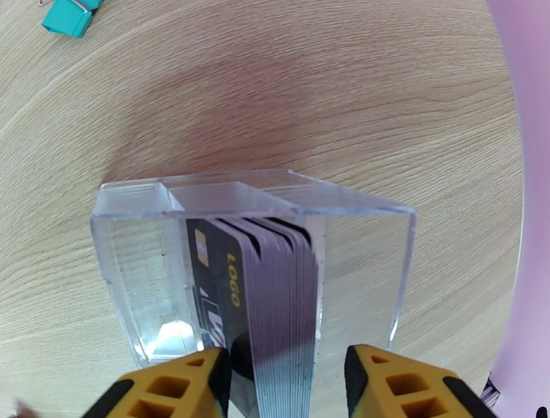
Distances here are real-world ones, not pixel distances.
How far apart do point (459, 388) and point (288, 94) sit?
5.07 inches

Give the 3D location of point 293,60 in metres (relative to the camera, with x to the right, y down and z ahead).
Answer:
(0.004, -0.071, 0.118)

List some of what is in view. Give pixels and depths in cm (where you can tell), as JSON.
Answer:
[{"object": "clear box", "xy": [137, 276]}, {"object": "credit cards", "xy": [268, 289], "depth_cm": 7.1}]

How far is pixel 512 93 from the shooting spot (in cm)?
14.8

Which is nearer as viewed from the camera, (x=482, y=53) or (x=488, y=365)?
(x=482, y=53)

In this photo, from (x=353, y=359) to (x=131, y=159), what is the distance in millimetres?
120

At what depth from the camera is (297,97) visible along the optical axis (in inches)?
4.86

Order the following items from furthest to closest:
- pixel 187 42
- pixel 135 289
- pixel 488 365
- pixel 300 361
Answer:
pixel 488 365 → pixel 135 289 → pixel 187 42 → pixel 300 361

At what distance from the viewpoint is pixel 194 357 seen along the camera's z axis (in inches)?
3.04

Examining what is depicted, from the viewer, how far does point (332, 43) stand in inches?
4.68

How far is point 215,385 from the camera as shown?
7.1 cm

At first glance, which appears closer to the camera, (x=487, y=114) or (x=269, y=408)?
(x=269, y=408)

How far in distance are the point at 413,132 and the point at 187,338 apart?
0.165 metres

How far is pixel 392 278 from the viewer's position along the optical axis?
0.162 metres

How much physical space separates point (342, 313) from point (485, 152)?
14.2cm

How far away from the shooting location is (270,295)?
7.1 cm

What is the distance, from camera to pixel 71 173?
11.0cm

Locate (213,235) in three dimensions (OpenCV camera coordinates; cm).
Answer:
(-2.0, 0.5, 8.0)
